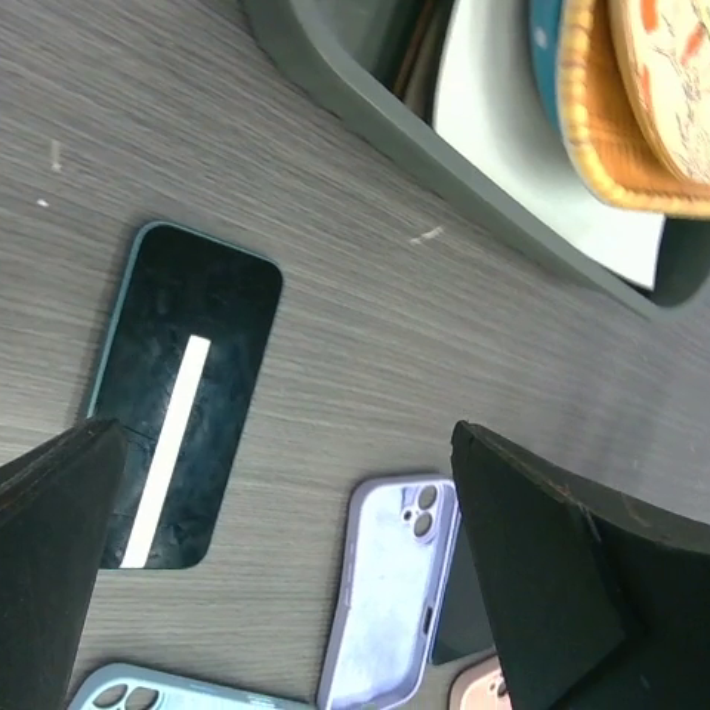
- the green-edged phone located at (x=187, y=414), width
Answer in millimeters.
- Somewhere near 68 mm.
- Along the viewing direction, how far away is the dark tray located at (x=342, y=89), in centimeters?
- 20.8 cm or so.
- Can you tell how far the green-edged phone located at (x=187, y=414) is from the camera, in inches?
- Around 9.8 in.
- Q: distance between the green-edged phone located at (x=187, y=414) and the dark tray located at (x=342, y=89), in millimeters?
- roughly 143 mm
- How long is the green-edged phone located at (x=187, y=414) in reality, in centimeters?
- around 14.5 cm
